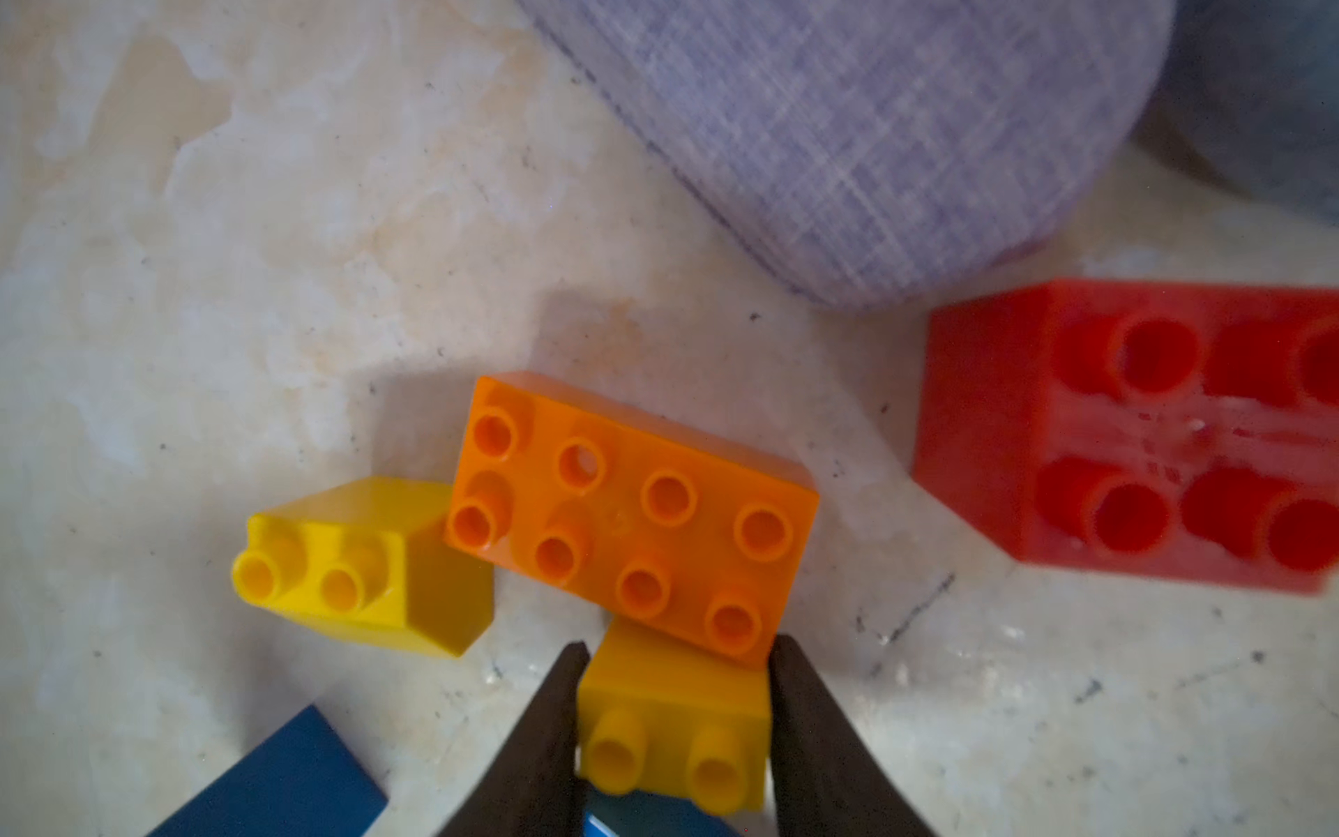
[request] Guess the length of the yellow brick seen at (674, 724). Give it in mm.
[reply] around 31 millimeters
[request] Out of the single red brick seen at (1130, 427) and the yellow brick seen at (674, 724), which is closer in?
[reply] the single red brick
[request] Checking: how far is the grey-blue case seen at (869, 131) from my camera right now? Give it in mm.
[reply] around 60 millimeters
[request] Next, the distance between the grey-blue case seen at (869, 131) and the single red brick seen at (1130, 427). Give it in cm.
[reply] around 4.5 centimeters
